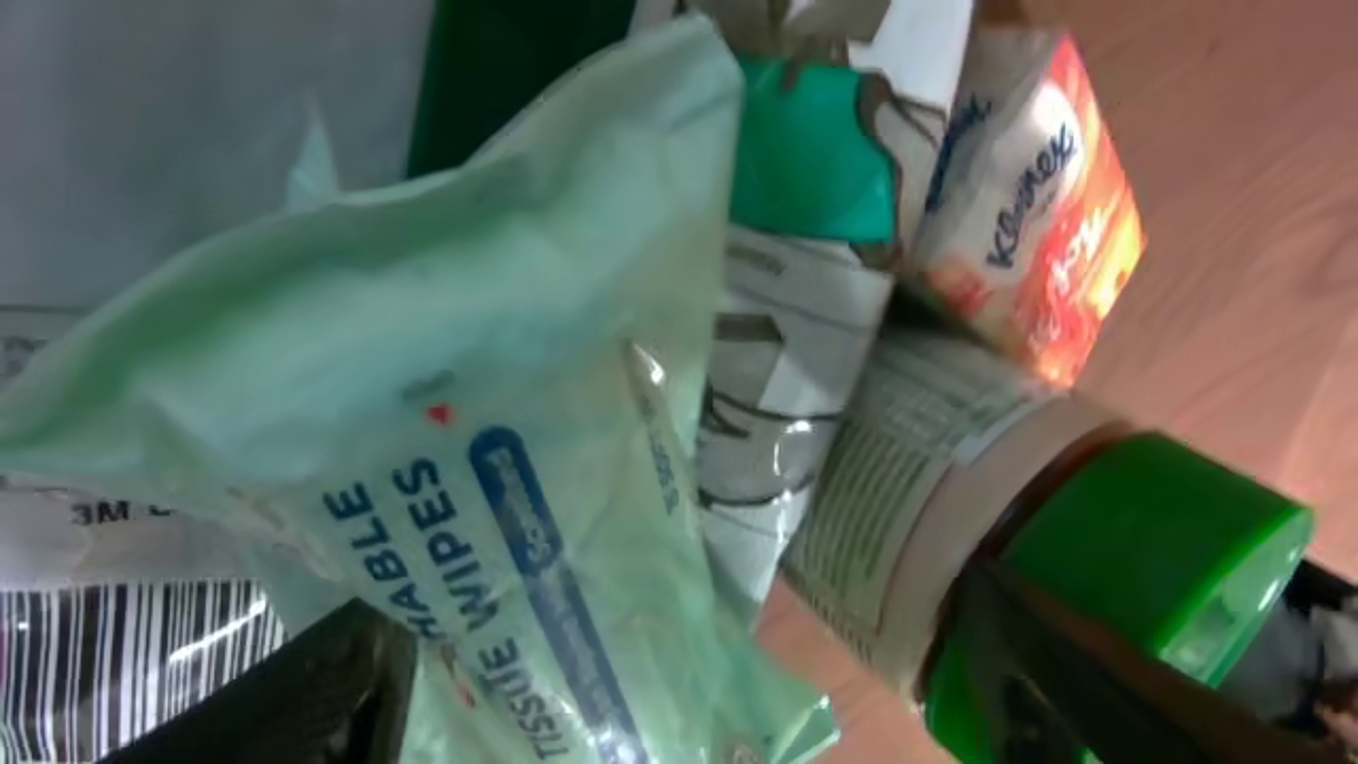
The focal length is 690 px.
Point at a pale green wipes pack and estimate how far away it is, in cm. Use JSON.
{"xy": [389, 383], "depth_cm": 5.9}
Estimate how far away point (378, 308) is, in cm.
5.8
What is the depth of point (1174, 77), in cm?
19.3
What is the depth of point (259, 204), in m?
0.088
